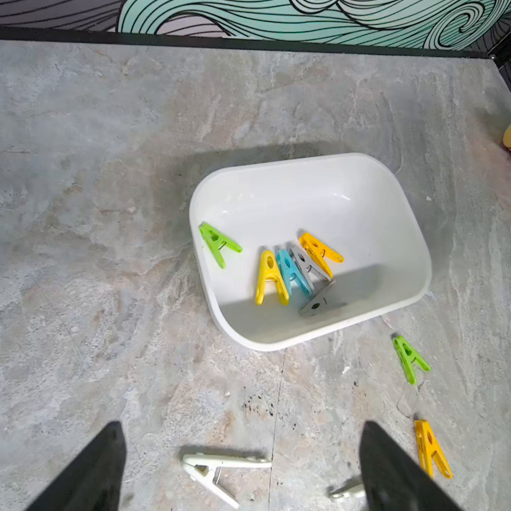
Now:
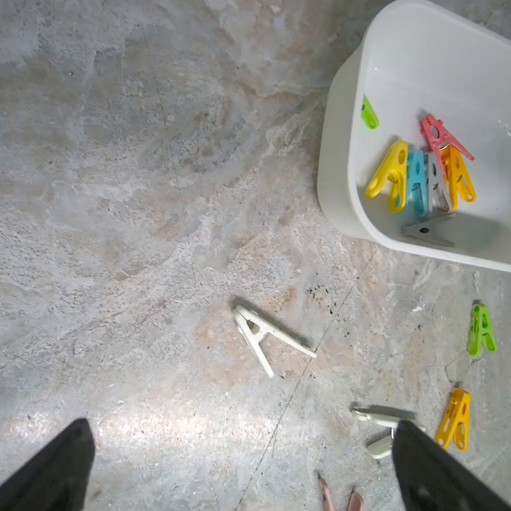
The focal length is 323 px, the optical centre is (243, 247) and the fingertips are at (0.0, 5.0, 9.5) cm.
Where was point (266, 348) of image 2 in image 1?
[225, 481]
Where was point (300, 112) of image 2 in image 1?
[179, 269]
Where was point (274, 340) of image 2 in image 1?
[228, 469]
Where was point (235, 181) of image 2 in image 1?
[145, 349]
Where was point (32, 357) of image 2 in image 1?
out of view
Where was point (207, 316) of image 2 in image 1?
[160, 479]
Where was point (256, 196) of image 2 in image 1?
[166, 351]
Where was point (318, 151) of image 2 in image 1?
[203, 291]
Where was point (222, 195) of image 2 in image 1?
[138, 366]
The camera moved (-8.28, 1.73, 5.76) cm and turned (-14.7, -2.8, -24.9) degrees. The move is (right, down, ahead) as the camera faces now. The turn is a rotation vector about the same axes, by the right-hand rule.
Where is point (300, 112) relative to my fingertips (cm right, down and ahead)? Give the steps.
In image 1: (179, 269)
Lens distortion: small
Corrected for the turn = (179, 269) rotated by (14.7, 2.8, 24.9) degrees = (208, 162)
Shift in x = 208 − 300 = -92 px
Pixels from centre = 208 − 243 = -35 px
Depth = (focal length × move right − pixels from centre × move ahead) ÷ shift = (323 × (-8.28) − (-35) × 5.76) ÷ (-92) = (-2674.44 − (-201.6)) ÷ (-92) = -2472.84 ÷ (-92) = 26.9 cm
Right of the camera ≈ 4.8 cm
Down from the camera ≈ -10.5 cm
Offset = (right, down, depth) − fingertips = (4.8, -10.5, 26.9) − (0.0, 5.0, 9.5) = (4.8, -15.5, 17.4) cm
Between the fingers? no
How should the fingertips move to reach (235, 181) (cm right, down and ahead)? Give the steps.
In image 1: (145, 349)
Lens distortion: small
Corrected for the turn = (145, 349) rotated by (14.7, 2.8, 24.9) degrees = (149, 220)
Shift in x = 149 − 235 = -86 px
Pixels from centre = 149 − 243 = -94 px
Depth = (focal length × move right − pixels from centre × move ahead) ÷ shift = (323 × (-8.28) − (-94) × 5.76) ÷ (-86) = (-2674.44 − (-541.44)) ÷ (-86) = -2133 ÷ (-86) = 24.8 cm
Right of the camera ≈ -0.6 cm
Down from the camera ≈ -4.7 cm
Offset = (right, down, depth) − fingertips = (-0.6, -4.7, 24.8) − (0.0, 5.0, 9.5) = (-0.6, -9.7, 15.3) cm
Between the fingers? no
